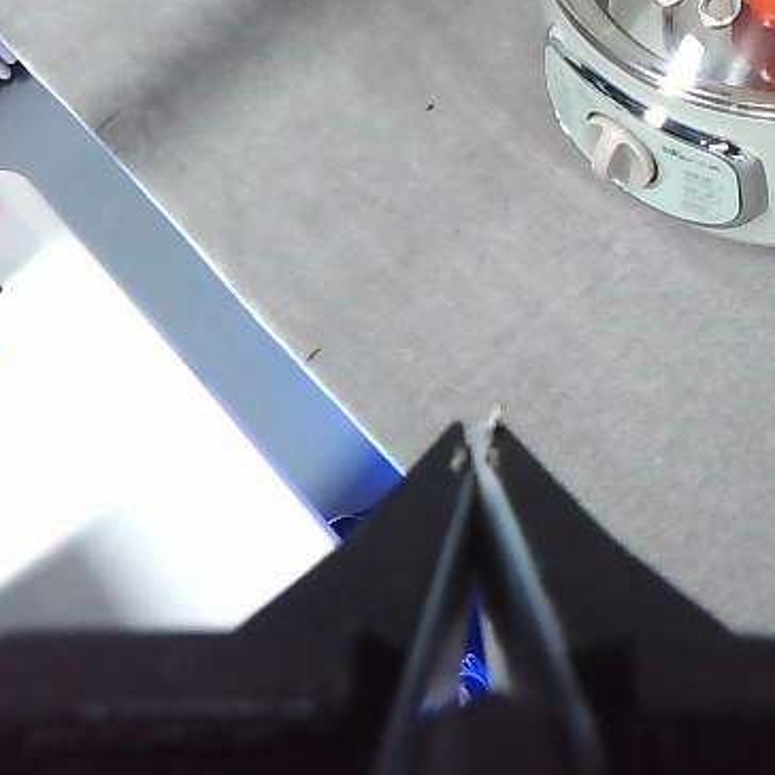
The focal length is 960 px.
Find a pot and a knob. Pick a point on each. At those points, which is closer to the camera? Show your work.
Pot: pixel (761, 137), depth ≈ 36.8 cm
Knob: pixel (622, 158), depth ≈ 41.6 cm
Comparison: 36.8 < 41.6
Closer to the camera: pot
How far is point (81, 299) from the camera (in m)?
0.55
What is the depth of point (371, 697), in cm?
6.2
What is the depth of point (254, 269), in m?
0.54
